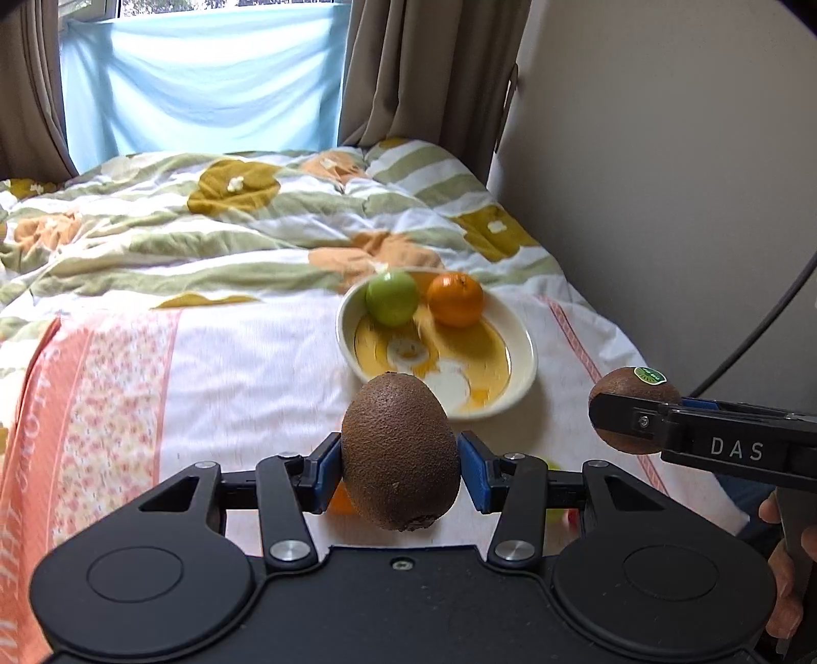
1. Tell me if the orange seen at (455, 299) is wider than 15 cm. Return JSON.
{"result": false}
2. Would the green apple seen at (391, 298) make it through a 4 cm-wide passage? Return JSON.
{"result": false}
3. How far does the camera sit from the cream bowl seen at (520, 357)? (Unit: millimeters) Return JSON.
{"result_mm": 377}
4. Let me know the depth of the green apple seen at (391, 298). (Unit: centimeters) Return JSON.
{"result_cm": 36.9}
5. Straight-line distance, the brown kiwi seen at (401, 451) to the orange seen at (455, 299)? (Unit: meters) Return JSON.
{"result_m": 0.275}
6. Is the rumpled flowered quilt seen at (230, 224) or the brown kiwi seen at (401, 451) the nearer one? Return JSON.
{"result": "brown kiwi"}
